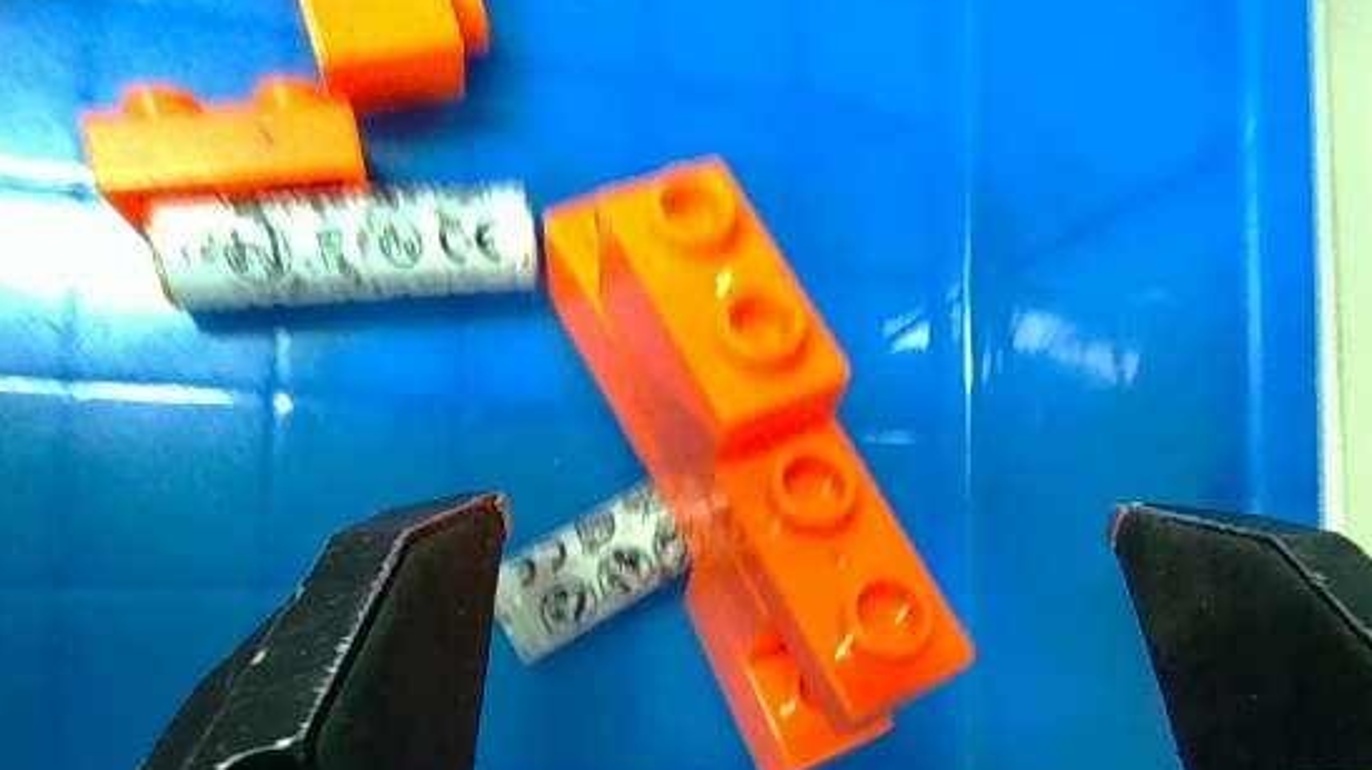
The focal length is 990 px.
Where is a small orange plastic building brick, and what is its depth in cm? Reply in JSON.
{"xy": [166, 144], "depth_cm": 11.9}
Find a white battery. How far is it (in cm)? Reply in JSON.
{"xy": [294, 249], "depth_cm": 12.4}
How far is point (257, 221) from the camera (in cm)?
12.2
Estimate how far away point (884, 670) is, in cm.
10.6
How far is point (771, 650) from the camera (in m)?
0.125
